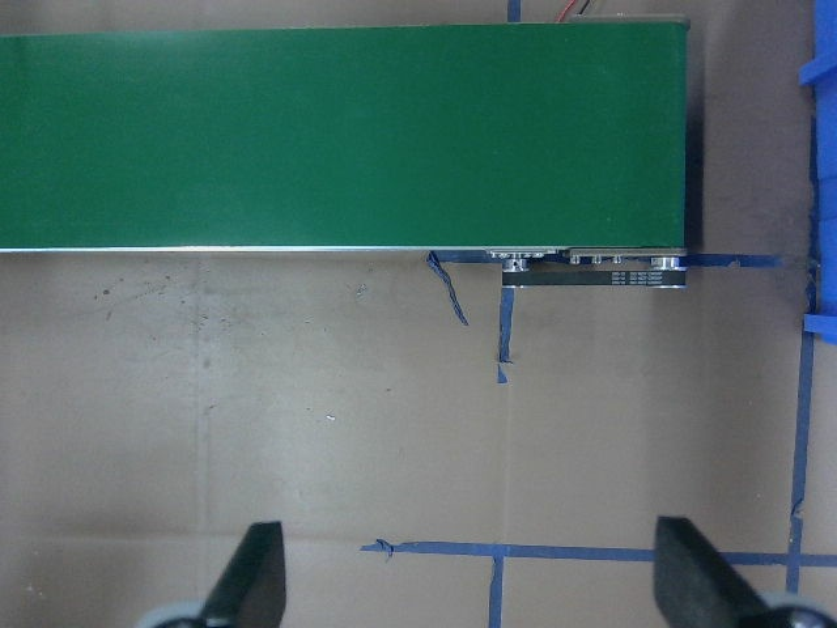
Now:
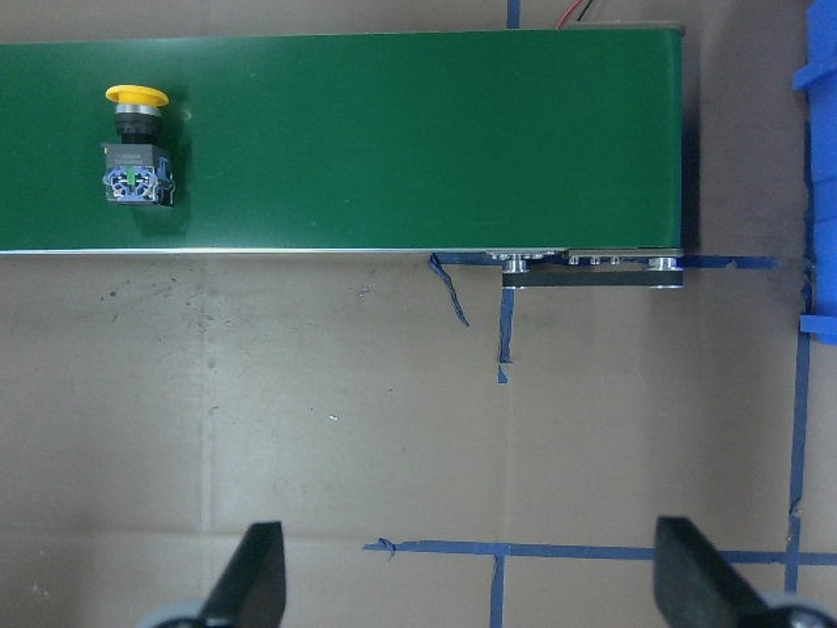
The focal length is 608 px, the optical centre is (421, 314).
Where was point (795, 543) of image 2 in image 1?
[797, 545]
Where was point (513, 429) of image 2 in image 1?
[512, 430]
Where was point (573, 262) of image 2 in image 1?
[574, 261]
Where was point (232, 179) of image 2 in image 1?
[226, 176]
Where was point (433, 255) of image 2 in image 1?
[432, 253]
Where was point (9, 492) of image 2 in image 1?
[3, 492]
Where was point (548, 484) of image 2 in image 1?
[548, 485]
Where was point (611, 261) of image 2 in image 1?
[613, 260]
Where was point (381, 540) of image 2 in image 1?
[378, 542]
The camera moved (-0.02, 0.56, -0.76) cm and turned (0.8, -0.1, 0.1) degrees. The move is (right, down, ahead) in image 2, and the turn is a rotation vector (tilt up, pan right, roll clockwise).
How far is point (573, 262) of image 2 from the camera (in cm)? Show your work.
Same point in image 1: (574, 261)
Lens distortion: small
With the camera's turn undone = (574, 261) rotated by (-0.8, 0.1, -0.1) degrees = (575, 269)
Shift in y = 269 - 262 = 7 px, too small to triangulate
Depth ~ 43.0 cm
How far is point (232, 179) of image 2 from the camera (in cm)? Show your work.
Same point in image 1: (226, 176)
Lens distortion: small
With the camera's turn undone = (226, 176) rotated by (-0.8, 0.1, -0.1) degrees = (228, 185)
Shift in y = 185 - 179 = 6 px, too small to triangulate
Depth ~ 43.1 cm
